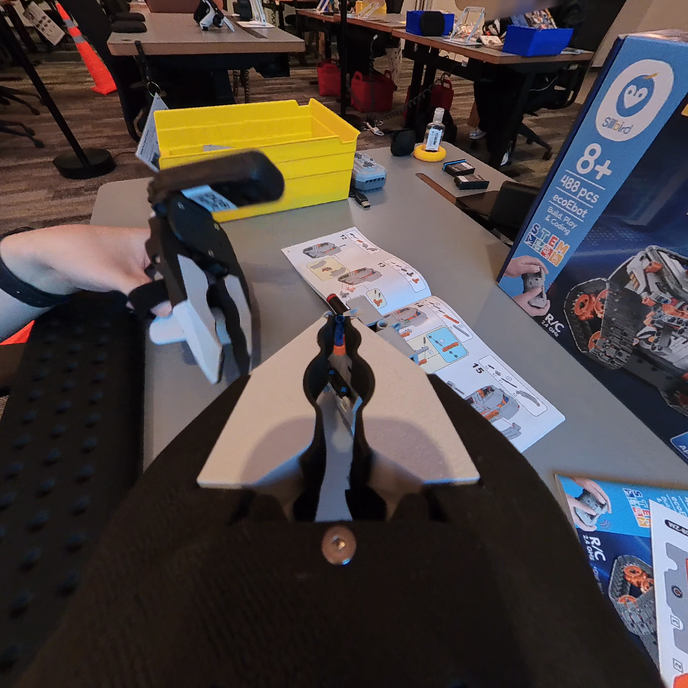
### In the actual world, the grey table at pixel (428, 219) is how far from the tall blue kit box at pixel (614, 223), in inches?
~10.9 in

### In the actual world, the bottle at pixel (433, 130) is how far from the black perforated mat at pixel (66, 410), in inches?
~29.3 in

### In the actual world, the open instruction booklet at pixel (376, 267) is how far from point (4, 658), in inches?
~16.0 in

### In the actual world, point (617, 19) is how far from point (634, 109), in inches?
~273.5 in

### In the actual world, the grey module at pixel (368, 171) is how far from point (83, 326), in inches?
~18.6 in

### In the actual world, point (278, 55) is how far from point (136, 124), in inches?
~37.0 in

